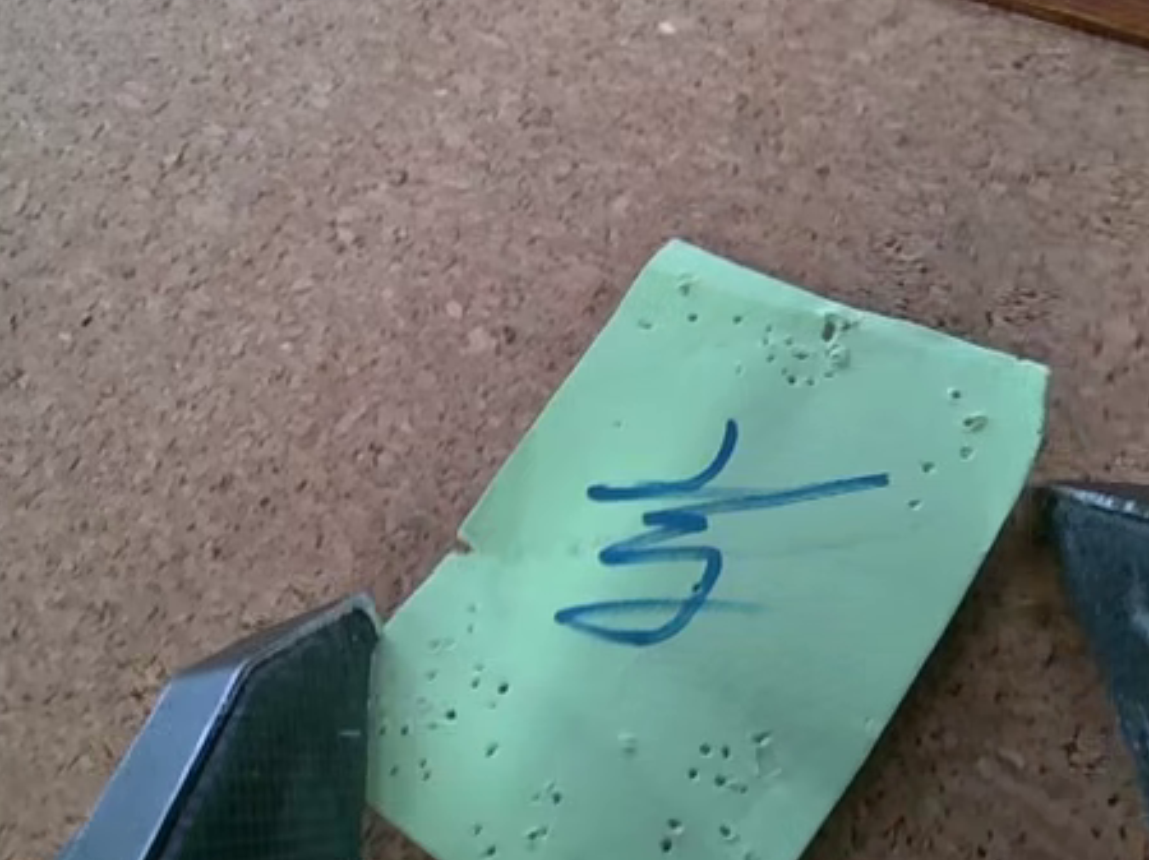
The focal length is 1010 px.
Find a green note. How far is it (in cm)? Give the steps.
Location: (708, 580)
Edge pixels: (504, 469), (885, 722)
Span in the image = √((885 - 504)² + (722 - 469)²) = 457 px
Physical span ≈ 5.3 cm
Depth = focal length · physical span / span in the image = 1010 · 5.3 / 457 = 11.7 cm
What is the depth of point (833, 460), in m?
0.11
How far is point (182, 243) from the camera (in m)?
0.15
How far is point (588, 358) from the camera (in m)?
0.13
